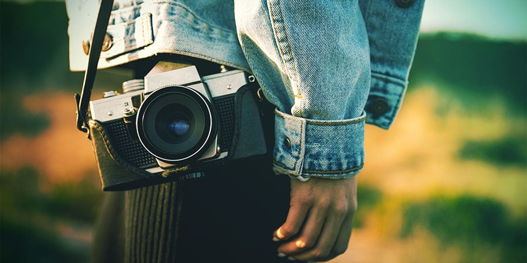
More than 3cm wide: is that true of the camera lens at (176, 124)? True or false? true
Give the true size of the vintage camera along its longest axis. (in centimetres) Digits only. 14.4
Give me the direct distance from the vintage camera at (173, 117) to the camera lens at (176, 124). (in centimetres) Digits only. 0.7
